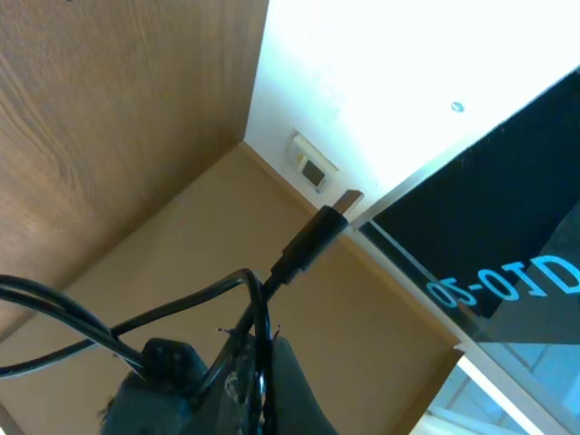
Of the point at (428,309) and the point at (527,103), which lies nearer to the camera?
the point at (527,103)
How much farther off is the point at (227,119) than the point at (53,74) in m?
0.473m
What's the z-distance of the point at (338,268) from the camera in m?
1.017m
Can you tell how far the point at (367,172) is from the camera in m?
0.780m
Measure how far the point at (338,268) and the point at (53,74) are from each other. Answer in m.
0.775m
